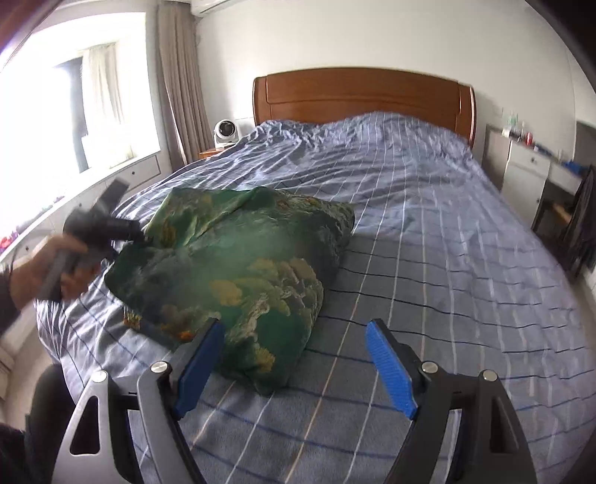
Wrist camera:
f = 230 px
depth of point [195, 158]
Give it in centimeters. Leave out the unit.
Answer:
212.9
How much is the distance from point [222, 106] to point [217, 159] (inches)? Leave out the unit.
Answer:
52.9
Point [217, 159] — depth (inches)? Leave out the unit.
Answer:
45.3
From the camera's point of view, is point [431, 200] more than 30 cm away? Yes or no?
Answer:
Yes
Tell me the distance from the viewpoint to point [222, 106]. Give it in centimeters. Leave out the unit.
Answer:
194.3
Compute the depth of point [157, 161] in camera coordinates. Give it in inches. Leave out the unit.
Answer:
73.9
